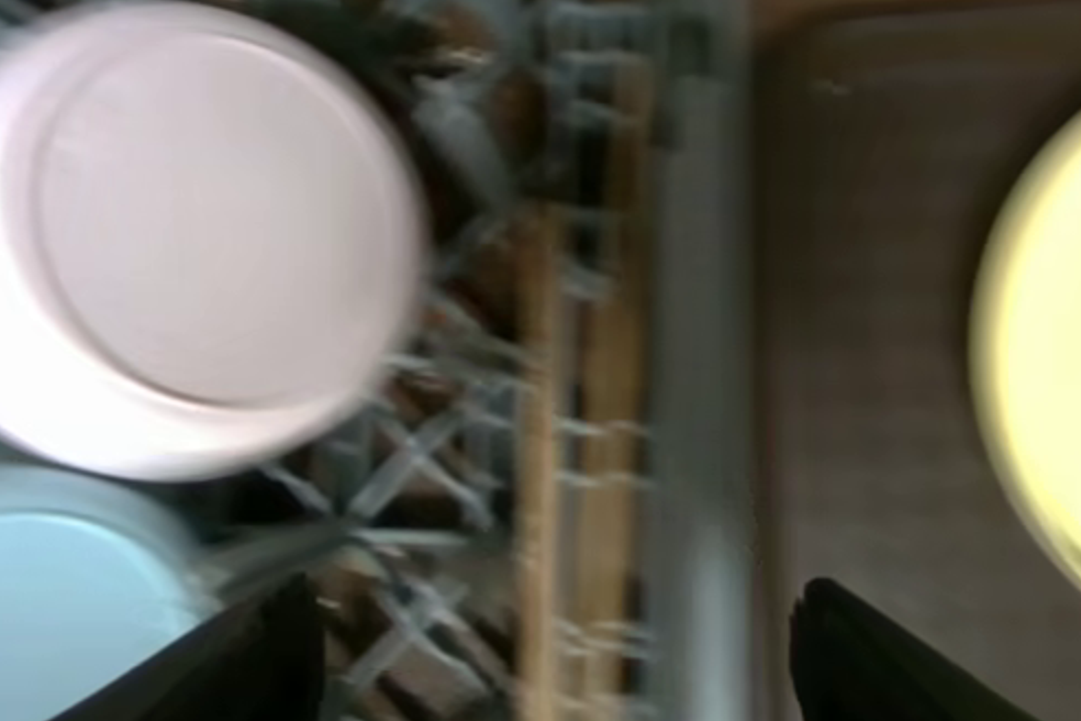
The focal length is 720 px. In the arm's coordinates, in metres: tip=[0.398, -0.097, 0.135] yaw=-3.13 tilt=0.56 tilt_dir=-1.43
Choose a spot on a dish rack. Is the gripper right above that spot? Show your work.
Dish rack: pixel (530, 568)
Where the gripper would land: (589, 509)
Offset right in the picture ≈ -0.018 m
Offset up in the picture ≈ -0.019 m
Picture right, in the arm's axes = (cos(yaw), sin(yaw)) = (cos(-3.13), sin(-3.13)) = (-1.000, -0.012)
Picture up, in the arm's axes = (-sin(yaw), cos(yaw)) = (0.012, -1.000)
Move = offset right × picture right + offset up × picture up = -0.018 × (-1.000, -0.012) + (-0.019) × (0.012, -1.000) = (0.018, 0.019) m
New position = tip + move = (0.398, -0.097) + (0.018, 0.019) = (0.416, -0.078) m
Distance to move = √(0.018² + 0.019²) = 0.026 m
Lined up (within 0.02 m)? 0.026 ≥ 0.02, so no
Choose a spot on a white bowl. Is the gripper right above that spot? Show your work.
White bowl: pixel (148, 229)
Where the gripper would land: (589, 509)
Offset right in the picture ≈ -0.084 m
Offset up in the picture ≈ 0.063 m
Picture right, in the arm's axes = (cos(yaw), sin(yaw)) = (cos(-3.13), sin(-3.13)) = (-1.000, -0.012)
Picture up, in the arm's axes = (-sin(yaw), cos(yaw)) = (0.012, -1.000)
Move = offset right × picture right + offset up × picture up = -0.084 × (-1.000, -0.012) + 0.063 × (0.012, -1.000) = (0.085, -0.062) m
New position = tip + move = (0.398, -0.097) + (0.085, -0.062) = (0.483, -0.159) m
Distance to move = √(0.085² + (-0.062)²) = 0.105 m
Lined up (within 0.02 m)? 0.105 ≥ 0.02, so no
